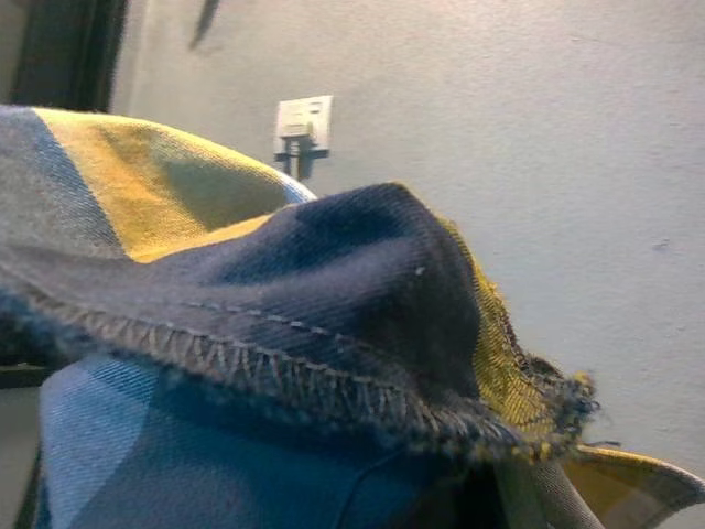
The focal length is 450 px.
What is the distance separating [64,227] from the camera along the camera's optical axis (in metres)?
0.084

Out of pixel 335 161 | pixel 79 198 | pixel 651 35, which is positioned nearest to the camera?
pixel 79 198

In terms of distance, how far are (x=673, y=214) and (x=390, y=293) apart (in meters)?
0.494

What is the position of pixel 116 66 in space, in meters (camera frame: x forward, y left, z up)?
(0.859, 0.456, 0.373)

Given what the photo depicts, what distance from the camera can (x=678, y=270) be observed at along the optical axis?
43.1 cm

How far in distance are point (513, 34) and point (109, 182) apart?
57.3 centimetres

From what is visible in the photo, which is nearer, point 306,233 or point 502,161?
point 306,233

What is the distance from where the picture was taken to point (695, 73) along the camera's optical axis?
1.474 feet

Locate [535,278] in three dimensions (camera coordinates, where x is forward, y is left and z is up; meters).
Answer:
(0.487, -0.201, -0.021)

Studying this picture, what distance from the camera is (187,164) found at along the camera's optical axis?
9.5 cm

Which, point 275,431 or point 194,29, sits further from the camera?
point 194,29

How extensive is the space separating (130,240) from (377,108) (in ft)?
1.873

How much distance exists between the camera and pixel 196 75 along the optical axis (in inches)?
31.25

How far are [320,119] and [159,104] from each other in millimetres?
363

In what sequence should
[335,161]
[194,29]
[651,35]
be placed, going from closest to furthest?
[651,35]
[335,161]
[194,29]

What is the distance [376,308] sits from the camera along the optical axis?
64mm

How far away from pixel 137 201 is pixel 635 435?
483mm

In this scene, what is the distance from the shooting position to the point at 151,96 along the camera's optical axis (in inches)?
32.99

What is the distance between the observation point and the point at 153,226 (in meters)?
0.092

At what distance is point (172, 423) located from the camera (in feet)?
0.224

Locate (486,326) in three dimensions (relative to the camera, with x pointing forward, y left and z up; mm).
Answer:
(82, -25, -12)

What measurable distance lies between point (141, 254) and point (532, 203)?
48.9 cm

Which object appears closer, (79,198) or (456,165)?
(79,198)
